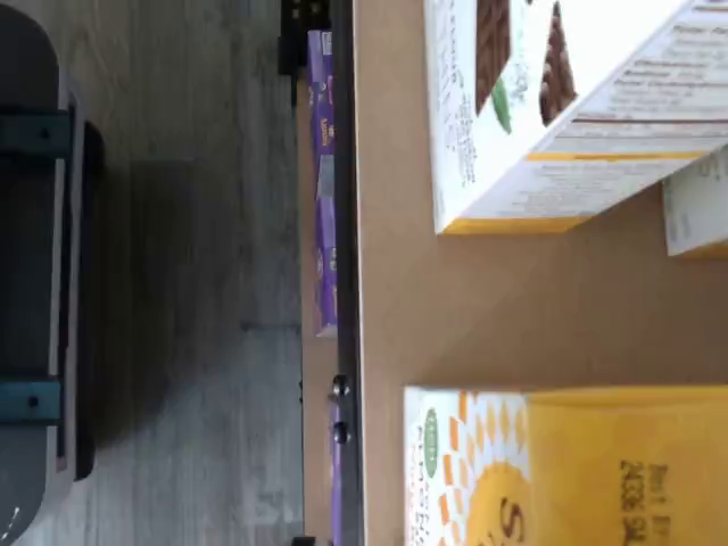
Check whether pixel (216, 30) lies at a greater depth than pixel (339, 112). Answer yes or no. yes
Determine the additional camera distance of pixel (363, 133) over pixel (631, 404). roughly 144 mm
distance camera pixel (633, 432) roughly 122 mm
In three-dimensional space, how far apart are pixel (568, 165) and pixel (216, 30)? roughly 974 mm
